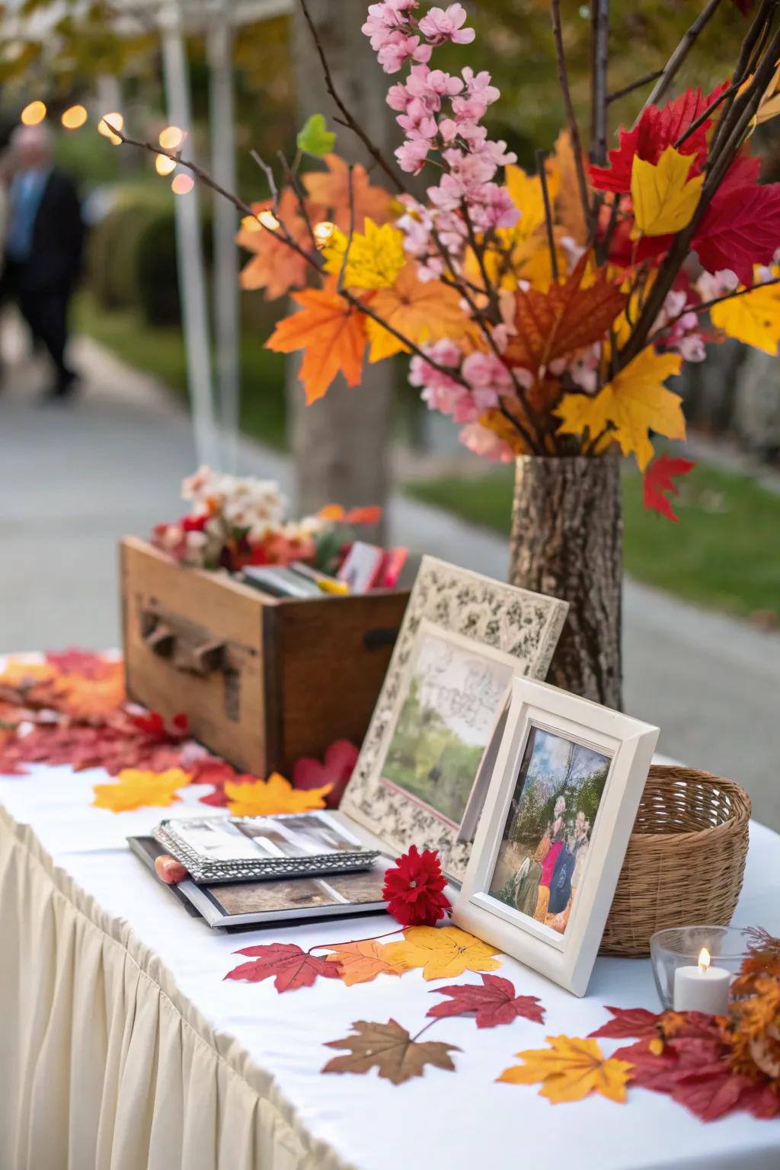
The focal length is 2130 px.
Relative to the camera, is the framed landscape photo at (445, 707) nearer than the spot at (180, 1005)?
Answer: No.
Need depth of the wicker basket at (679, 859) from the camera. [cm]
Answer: Around 174.9 centimeters.
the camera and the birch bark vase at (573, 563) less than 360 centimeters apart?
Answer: Yes.
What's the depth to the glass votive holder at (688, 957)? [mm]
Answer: Depth: 1660 millimeters.
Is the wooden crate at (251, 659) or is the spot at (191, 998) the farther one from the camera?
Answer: My answer is the wooden crate at (251, 659).
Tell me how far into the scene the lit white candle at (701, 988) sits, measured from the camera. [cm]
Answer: Approximately 163.5 centimeters.
